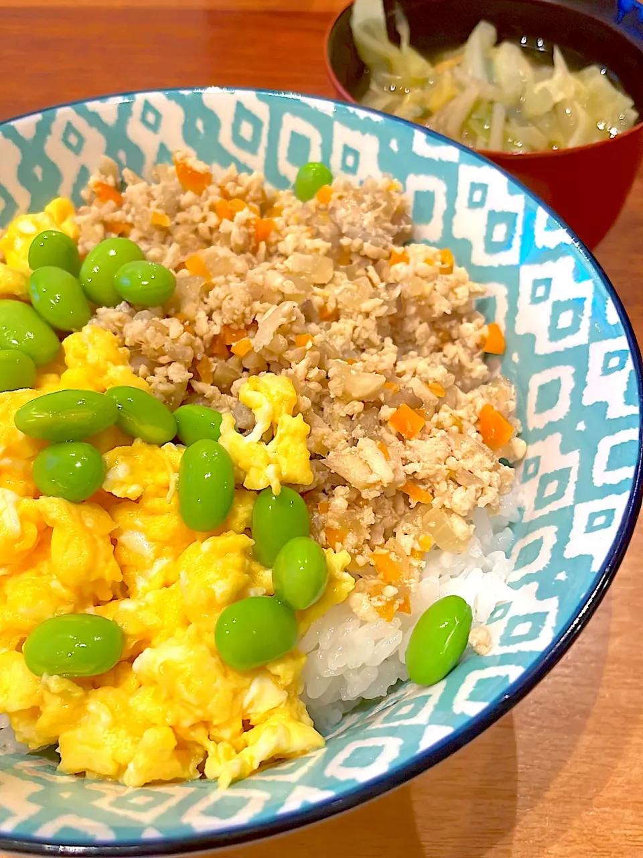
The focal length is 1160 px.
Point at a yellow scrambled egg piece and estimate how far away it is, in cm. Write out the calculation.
Location: (282, 442)
Endpoints: (262, 375), (276, 493)
Span in the image = √((276 − 262)² + (493 − 375)²) = 119 px
Real span ≈ 2.0 cm
Depth = focal length × real span / span in the image = 1160 × 2.0 / 119 = 19.5 cm
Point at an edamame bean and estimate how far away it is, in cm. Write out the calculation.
Location: (66, 415)
Endpoints: (14, 420), (118, 410)
Span in the image = √((118 − 14)² + (420 − 410)²) = 104 px
Real span ≈ 1.7 cm
Depth = focal length × real span / span in the image = 1160 × 1.7 / 104 = 19.0 cm
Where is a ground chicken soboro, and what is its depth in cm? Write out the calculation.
Location: (331, 348)
Endpoints: (104, 159), (492, 509)
Span in the image = √((492 − 104)² + (509 − 159)²) = 523 px
Real span ≈ 9.6 cm
Depth = focal length × real span / span in the image = 1160 × 9.6 / 523 = 21.3 cm
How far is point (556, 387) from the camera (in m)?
0.203
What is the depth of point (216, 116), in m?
0.243
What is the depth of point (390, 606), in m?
0.191
